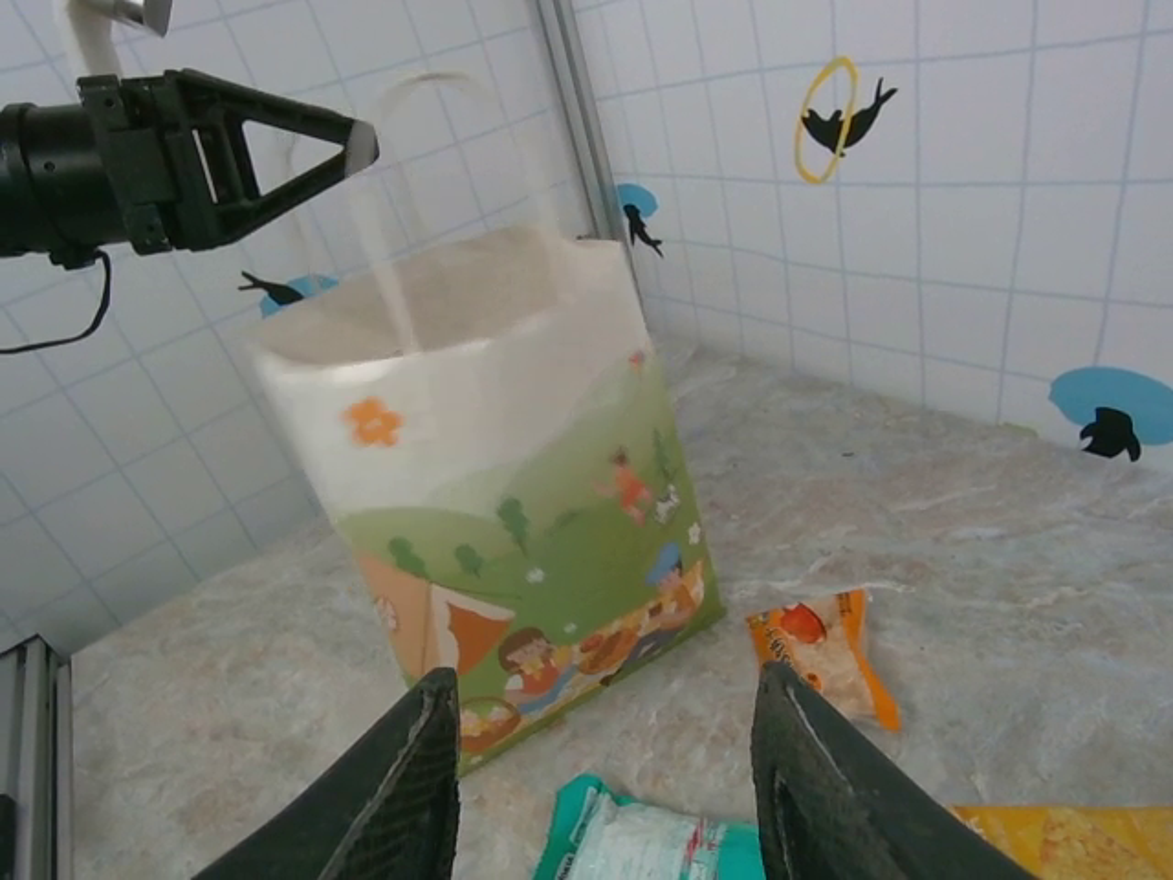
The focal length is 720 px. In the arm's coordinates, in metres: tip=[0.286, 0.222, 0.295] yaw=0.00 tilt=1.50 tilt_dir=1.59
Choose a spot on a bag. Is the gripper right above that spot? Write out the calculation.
Bag: pixel (495, 477)
Where the gripper would land: below the picture
Error right in the picture ≈ -0.072 m
Error up in the picture ≈ 0.207 m
Picture right, in the arm's axes = (cos(yaw), sin(yaw)) = (cos(0.00), sin(0.00)) = (1.000, 0.000)
Picture up, in the arm's axes = (-sin(yaw), cos(yaw)) = (0.000, 1.000)
Move = error right × picture right + error up × picture up = -0.072 × (1.000, 0.000) + 0.207 × (0.000, 1.000) = (-0.072, 0.207) m
Target = tip + move = (0.286, 0.222) + (-0.072, 0.207) = (0.214, 0.429) m
Distance to move = √((-0.072)² + 0.207²) = 0.219 m
Lined up (within 0.02 m)? 0.219 ≥ 0.02, so no
